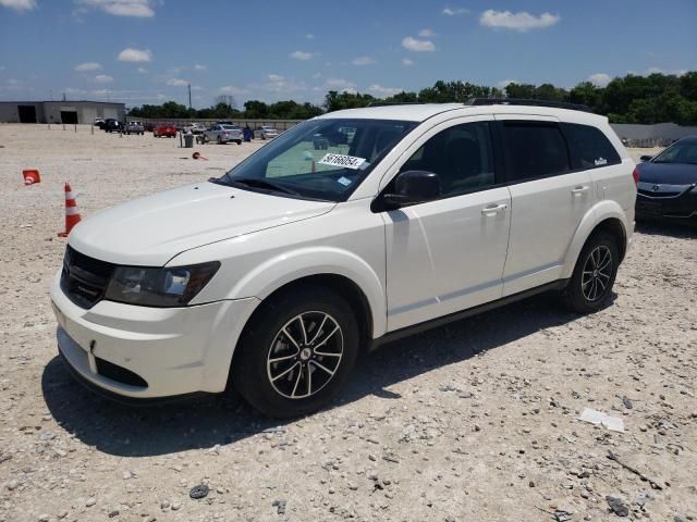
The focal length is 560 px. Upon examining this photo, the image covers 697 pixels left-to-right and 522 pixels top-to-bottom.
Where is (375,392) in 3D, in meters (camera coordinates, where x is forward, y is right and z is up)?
(3.88, 0.18, -0.91)

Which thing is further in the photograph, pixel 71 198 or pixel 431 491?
pixel 71 198

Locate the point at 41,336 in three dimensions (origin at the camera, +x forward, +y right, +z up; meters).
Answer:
(4.66, -2.55, -0.63)

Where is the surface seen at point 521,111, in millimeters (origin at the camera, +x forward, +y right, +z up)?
(4625, 1424, 1236)

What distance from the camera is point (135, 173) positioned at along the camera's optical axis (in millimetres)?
17438

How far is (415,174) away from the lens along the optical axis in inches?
138

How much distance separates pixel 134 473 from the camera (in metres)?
2.98

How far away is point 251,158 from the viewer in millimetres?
4695

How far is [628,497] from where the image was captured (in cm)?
284

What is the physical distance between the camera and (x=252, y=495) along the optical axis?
2828 millimetres

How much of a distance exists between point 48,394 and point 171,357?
139 cm

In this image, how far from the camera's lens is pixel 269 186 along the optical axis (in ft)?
13.0

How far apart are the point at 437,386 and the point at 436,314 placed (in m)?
0.51

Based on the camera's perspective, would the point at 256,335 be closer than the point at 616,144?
Yes

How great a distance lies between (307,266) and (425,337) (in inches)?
75.4

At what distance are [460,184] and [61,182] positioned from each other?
43.8 feet

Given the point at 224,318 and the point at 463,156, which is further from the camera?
the point at 463,156

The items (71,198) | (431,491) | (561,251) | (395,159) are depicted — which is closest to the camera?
(431,491)

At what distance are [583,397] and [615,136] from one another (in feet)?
9.29

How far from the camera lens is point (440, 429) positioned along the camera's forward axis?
3441 millimetres

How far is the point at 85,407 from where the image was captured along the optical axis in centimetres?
359

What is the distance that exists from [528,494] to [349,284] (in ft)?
5.03

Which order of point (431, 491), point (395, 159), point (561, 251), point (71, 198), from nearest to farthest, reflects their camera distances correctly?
1. point (431, 491)
2. point (395, 159)
3. point (561, 251)
4. point (71, 198)
